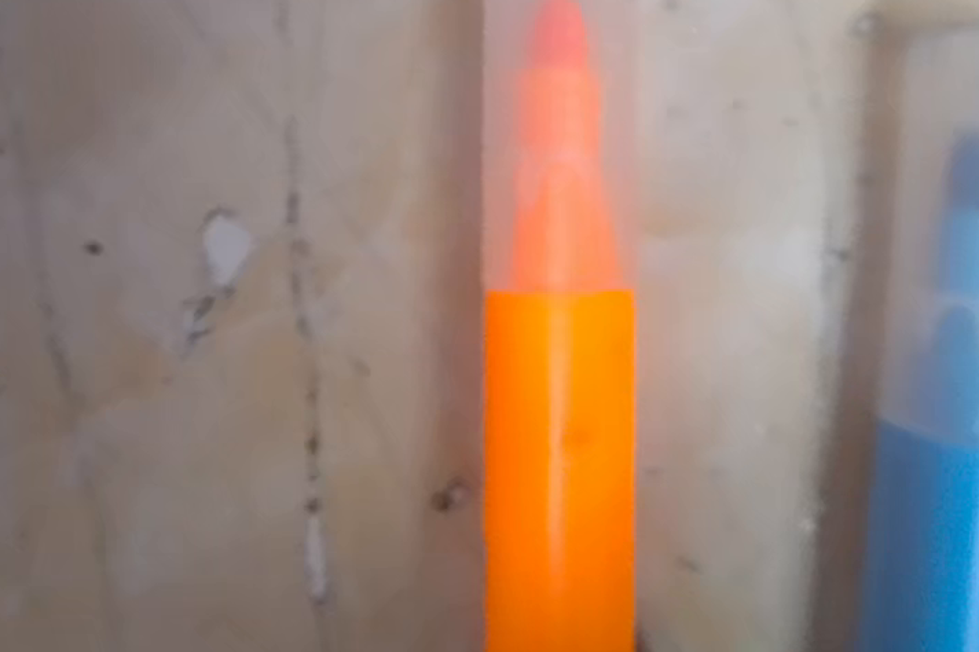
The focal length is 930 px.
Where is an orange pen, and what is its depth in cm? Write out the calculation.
Position in the image: (585, 649)
Endpoints: (484, 458), (633, 458)
Apparent size = 633 - 484 = 149 px
True size ≈ 1.4 cm
Depth = focal length * true size / apparent size = 930 * 1.4 / 149 = 8.7 cm
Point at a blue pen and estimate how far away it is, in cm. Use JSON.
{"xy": [970, 318], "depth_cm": 8.7}
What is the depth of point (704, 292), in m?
0.097
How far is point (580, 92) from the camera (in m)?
0.091
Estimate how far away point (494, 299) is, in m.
0.089
